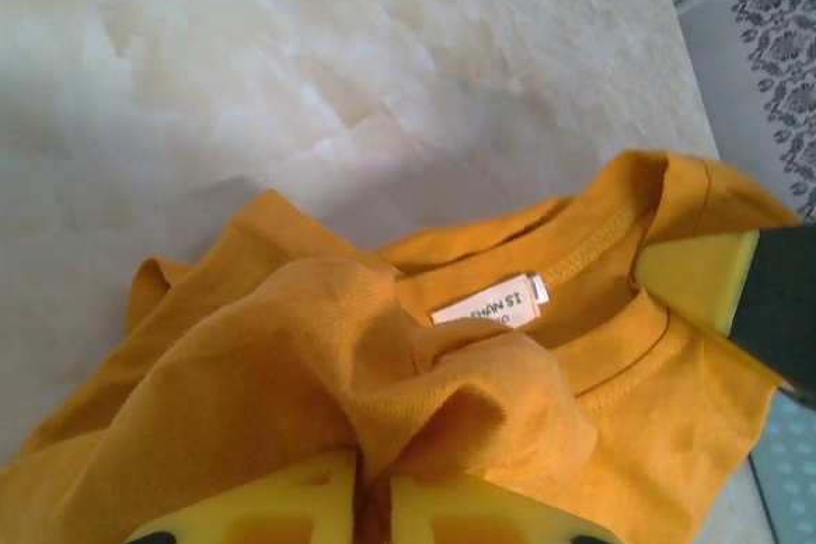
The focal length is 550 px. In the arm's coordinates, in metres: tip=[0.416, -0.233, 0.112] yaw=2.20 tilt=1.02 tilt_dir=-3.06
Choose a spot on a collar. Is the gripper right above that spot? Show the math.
Collar: at (603, 236)
Going straight down, the gripper lands at: (374, 477)
Error right in the picture: about 0.119 m
Error up in the picture: about 0.084 m
Picture right, in the arm's axes = (cos(yaw), sin(yaw)) = (cos(2.20), sin(2.20)) = (-0.589, 0.808)
Picture up, in the arm's axes = (-sin(yaw), cos(yaw)) = (-0.808, -0.589)
Move = error right * picture right + error up * picture up = 0.119 * (-0.589, 0.808) + 0.084 * (-0.808, -0.589) = (-0.138, 0.047) m
Target = tip + move = (0.416, -0.233) + (-0.138, 0.047) = (0.278, -0.186) m
Length of the move = sqrt((-0.138)^2 + 0.047^2) = 0.146 m
Lined up (within 0.02 m)? 0.146 >= 0.02, so no
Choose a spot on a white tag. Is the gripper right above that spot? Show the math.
White tag: at (491, 303)
Going straight down, the gripper lands at: (374, 477)
Error right in the picture: about 0.085 m
Error up in the picture: about 0.058 m
Picture right, in the arm's axes = (cos(yaw), sin(yaw)) = (cos(2.20), sin(2.20)) = (-0.589, 0.808)
Picture up, in the arm's axes = (-sin(yaw), cos(yaw)) = (-0.808, -0.589)
Move = error right * picture right + error up * picture up = 0.085 * (-0.589, 0.808) + 0.058 * (-0.808, -0.589) = (-0.097, 0.035) m
Target = tip + move = (0.416, -0.233) + (-0.097, 0.035) = (0.319, -0.198) m
Length of the move = sqrt((-0.097)^2 + 0.035^2) = 0.103 m
Lined up (within 0.02 m)? 0.103 >= 0.02, so no
